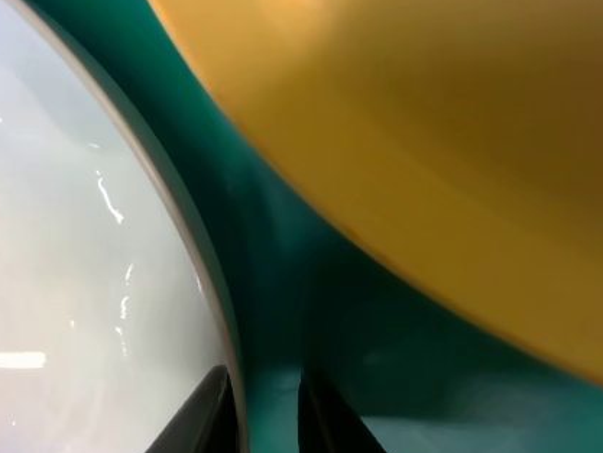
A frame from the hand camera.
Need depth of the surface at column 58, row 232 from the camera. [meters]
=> 0.096 meters
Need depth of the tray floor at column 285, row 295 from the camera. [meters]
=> 0.091 meters
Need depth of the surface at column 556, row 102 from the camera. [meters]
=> 0.072 meters
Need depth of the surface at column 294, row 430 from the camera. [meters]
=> 0.101 meters
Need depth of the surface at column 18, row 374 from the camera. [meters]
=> 0.111 meters
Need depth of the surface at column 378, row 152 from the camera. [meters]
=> 0.076 meters
